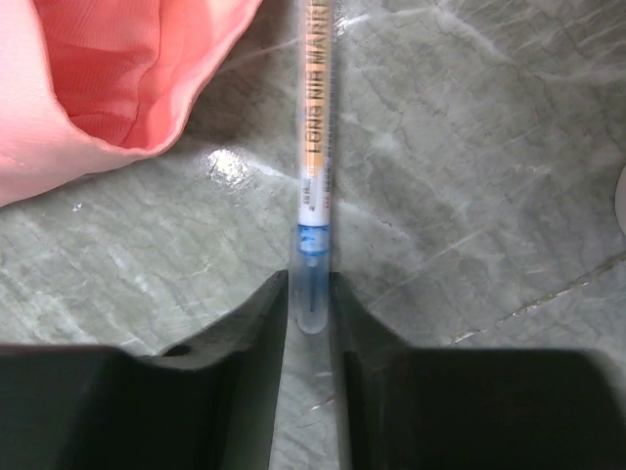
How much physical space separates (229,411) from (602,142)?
143 millimetres

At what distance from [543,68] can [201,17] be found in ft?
0.37

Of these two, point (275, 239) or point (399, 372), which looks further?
point (275, 239)

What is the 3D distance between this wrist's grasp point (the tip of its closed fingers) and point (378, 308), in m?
0.03

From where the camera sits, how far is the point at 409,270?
14.7 centimetres

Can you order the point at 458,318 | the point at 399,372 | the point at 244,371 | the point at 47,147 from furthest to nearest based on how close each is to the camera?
the point at 458,318 > the point at 47,147 > the point at 244,371 > the point at 399,372

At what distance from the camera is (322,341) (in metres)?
0.16

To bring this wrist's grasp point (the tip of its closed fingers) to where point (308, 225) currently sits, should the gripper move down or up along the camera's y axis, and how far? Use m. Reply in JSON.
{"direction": "up", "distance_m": 0.021}

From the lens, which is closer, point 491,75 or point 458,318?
point 491,75

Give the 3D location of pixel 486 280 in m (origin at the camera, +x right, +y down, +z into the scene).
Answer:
(0.063, 0.018, 0.145)

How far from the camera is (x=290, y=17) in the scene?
12.9 centimetres

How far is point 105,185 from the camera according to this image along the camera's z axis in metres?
0.15

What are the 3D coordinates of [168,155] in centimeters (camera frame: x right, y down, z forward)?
(-5.8, -3.0, 14.5)

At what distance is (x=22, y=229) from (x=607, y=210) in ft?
0.75

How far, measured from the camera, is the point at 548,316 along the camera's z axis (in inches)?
5.76

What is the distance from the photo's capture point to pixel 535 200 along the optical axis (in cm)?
13.6

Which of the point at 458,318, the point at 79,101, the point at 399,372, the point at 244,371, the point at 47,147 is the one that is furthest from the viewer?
the point at 458,318

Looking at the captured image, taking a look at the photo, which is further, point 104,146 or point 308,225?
point 308,225

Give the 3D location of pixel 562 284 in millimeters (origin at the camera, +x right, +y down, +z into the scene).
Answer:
(91, 19, 143)

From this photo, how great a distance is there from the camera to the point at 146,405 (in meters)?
0.04

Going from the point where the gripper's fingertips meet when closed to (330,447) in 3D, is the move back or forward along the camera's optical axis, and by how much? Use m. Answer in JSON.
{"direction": "forward", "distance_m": 0.022}

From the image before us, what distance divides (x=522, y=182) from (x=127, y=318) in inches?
6.58

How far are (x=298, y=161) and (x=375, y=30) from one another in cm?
5.1

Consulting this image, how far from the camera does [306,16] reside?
4.87 inches

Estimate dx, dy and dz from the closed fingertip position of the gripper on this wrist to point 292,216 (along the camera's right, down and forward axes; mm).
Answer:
(-5, -25, -3)

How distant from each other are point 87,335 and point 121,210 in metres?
0.06

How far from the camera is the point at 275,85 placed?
0.444ft
